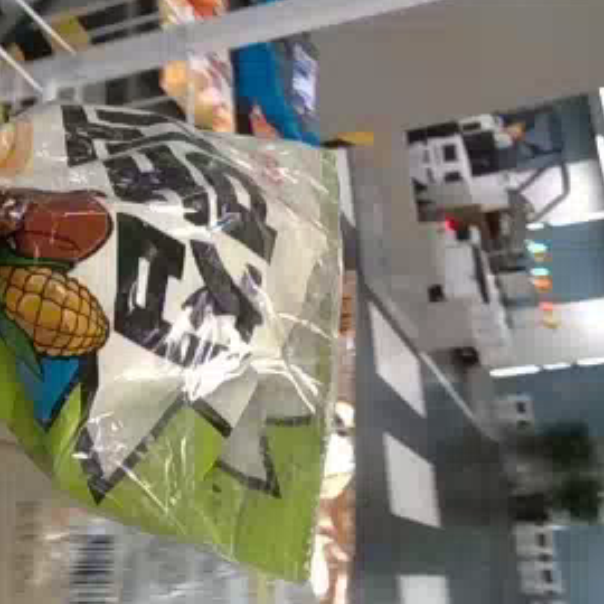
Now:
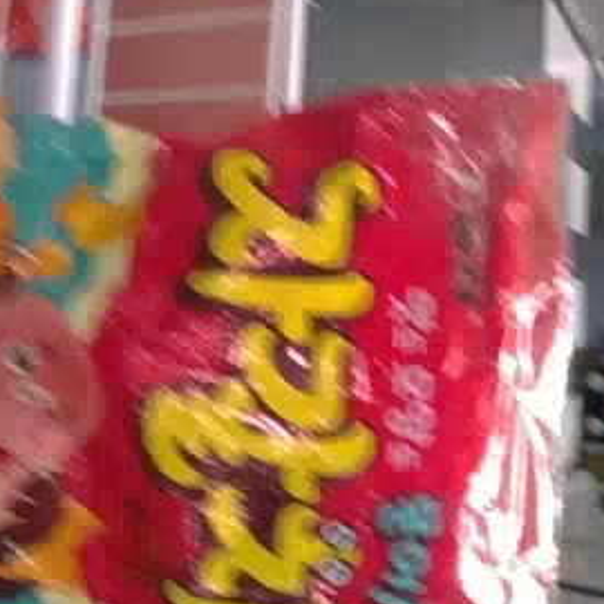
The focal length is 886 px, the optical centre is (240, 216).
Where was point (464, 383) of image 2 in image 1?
out of view
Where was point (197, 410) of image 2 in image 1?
out of view
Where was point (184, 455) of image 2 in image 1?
out of view
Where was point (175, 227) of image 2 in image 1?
out of view
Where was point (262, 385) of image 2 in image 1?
out of view
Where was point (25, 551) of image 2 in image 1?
out of view
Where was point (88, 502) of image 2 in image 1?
out of view
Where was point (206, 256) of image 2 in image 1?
out of view
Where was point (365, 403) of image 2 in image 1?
out of view
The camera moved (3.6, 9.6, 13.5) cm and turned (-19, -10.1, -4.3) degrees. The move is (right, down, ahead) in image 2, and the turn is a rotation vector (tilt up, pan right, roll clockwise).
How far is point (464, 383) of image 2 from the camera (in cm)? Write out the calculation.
In image 1: out of view, so can't triangulate
Estimated depth ≈ 22.0 cm
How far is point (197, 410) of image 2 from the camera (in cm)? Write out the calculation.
In image 1: out of view, so can't triangulate
Estimated depth ≈ 21.1 cm
